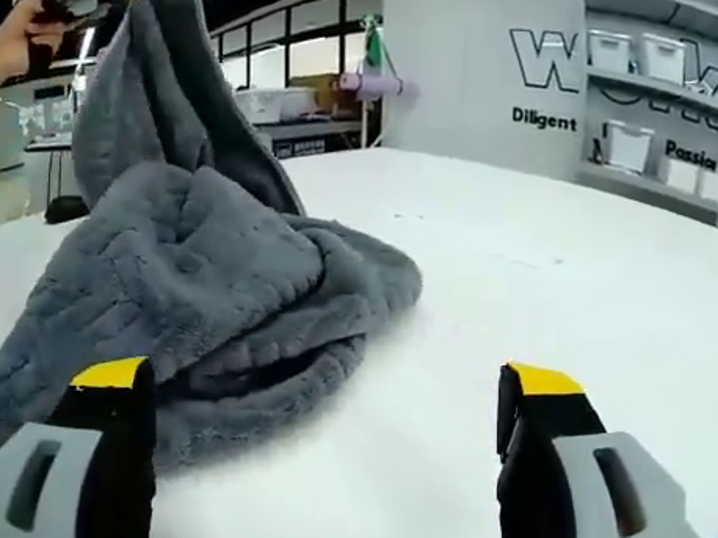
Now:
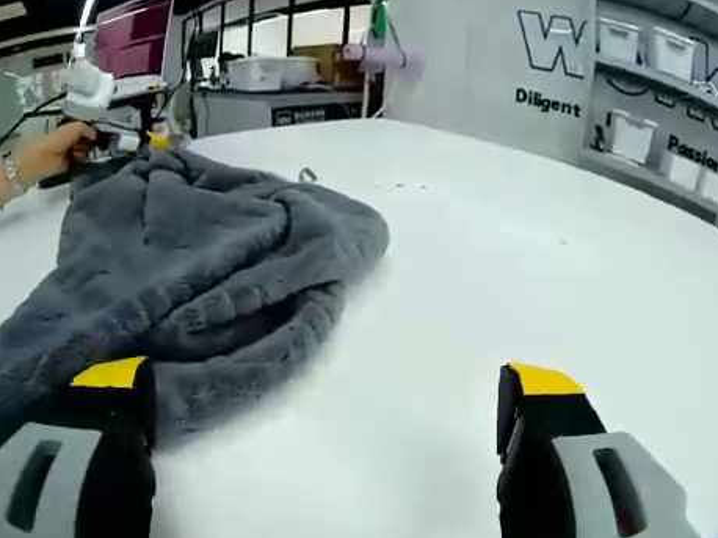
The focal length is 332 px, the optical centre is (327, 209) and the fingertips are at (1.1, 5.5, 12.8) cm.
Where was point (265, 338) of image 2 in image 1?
[277, 385]
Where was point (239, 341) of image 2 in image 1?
[249, 386]
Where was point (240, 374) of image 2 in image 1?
[241, 419]
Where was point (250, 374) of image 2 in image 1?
[251, 420]
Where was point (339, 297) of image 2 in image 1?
[358, 350]
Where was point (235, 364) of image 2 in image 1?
[239, 410]
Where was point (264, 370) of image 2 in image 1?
[267, 418]
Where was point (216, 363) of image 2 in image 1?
[223, 406]
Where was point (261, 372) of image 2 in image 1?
[263, 419]
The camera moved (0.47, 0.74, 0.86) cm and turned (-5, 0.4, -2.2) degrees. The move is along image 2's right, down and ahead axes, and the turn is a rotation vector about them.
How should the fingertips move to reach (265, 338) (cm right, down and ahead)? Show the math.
Same point in image 1: (277, 385)
Lens distortion: too large to triangulate
Depth by eye: about 16.9 cm
Right of the camera: about -3.4 cm
Down from the camera: about 7.0 cm
From the fingertips = (right, down, depth) - fingertips = (-3.4, 7.0, 16.9) - (1.1, 5.5, 12.8) = (-4.5, 1.5, 4.1) cm
Is that point where the fingertips would close? no
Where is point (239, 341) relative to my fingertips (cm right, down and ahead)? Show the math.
Same point in image 1: (249, 386)
Lens distortion: too large to triangulate
Depth by eye: about 16.7 cm
Right of the camera: about -4.9 cm
Down from the camera: about 7.2 cm
From the fingertips = (right, down, depth) - fingertips = (-4.9, 7.2, 16.7) - (1.1, 5.5, 12.8) = (-6.0, 1.7, 3.9) cm
Is that point where the fingertips would close? no
